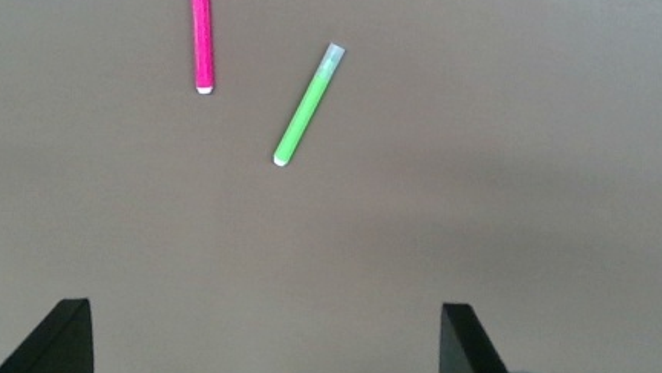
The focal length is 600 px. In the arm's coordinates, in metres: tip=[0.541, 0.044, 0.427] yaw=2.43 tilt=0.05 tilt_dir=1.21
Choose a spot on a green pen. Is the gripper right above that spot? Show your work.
Green pen: at (308, 108)
Going straight down, the gripper lands at: (288, 90)
Gap right in the picture ≈ 0.020 m
Gap up in the picture ≈ -0.017 m
Picture right, in the arm's axes = (cos(yaw), sin(yaw)) = (cos(2.43), sin(2.43)) = (-0.757, 0.653)
Picture up, in the arm's axes = (-sin(yaw), cos(yaw)) = (-0.653, -0.757)
Move = gap right · picture right + gap up · picture up = 0.020 · (-0.757, 0.653) + (-0.017) · (-0.653, -0.757) = (-0.004, 0.026) m
Target = tip + move = (0.541, 0.044) + (-0.004, 0.026) = (0.537, 0.070) m
Length of the move = √((-0.004)² + 0.026²) = 0.026 m
Lined up (within 0.02 m)? 0.026 ≥ 0.02, so no
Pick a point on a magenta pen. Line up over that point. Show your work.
Magenta pen: at (203, 31)
Going straight down, the gripper lands at: (288, 90)
Gap right in the picture ≈ -0.080 m
Gap up in the picture ≈ 0.059 m
Picture right, in the arm's axes = (cos(yaw), sin(yaw)) = (cos(2.43), sin(2.43)) = (-0.757, 0.653)
Picture up, in the arm's axes = (-sin(yaw), cos(yaw)) = (-0.653, -0.757)
Move = gap right · picture right + gap up · picture up = -0.080 · (-0.757, 0.653) + 0.059 · (-0.653, -0.757) = (0.022, -0.097) m
Target = tip + move = (0.541, 0.044) + (0.022, -0.097) = (0.563, -0.053) m
Length of the move = √(0.022² + (-0.097)²) = 0.099 m
Lined up already (within 0.02 m)? 0.099 ≥ 0.02, so no
